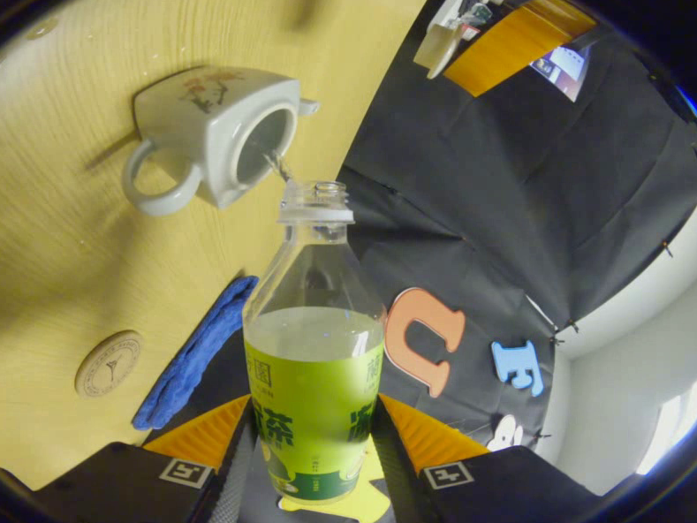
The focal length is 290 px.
> Report the depth value at the point at 291,481. Report lengths in cm. Leave out the unit.
9.8
> Which sits further from the lens, the point at 550,305 or the point at 510,347?
point at 550,305
> Which is the more faraway one, the point at 446,238 or the point at 445,401?
point at 446,238
